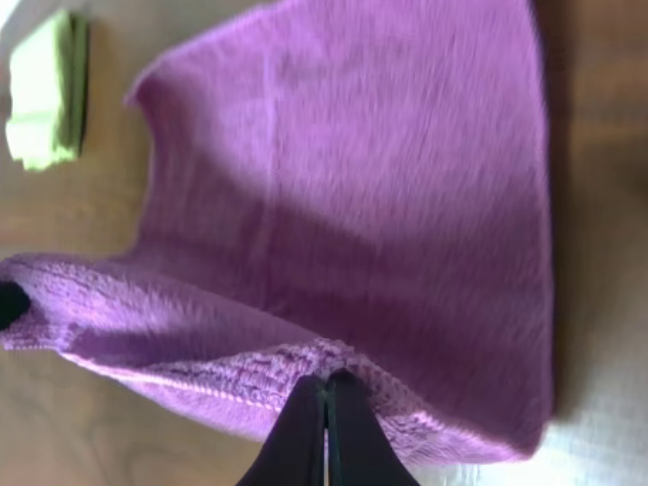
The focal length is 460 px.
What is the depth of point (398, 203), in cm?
19.3
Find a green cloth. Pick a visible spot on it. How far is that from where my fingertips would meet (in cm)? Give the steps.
Where the fingertips would meet: pixel (318, 410), depth: about 9.5 cm
Green cloth: pixel (44, 128), depth: about 47.6 cm
Forward = object depth - fingertip depth = 47.6 - 9.5 = 38.1 cm
Right of the fingertips: about -28.6 cm
Down from the fingertips: about -15.2 cm
Total distance = sqrt(forward^2 + right^2 + down^2) = sqrt(38.1^2 + (-28.6)^2 + (-15.2)^2) = 50.0 cm
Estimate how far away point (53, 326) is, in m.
0.252
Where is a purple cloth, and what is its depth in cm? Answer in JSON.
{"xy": [341, 249], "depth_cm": 21.4}
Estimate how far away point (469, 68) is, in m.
0.172
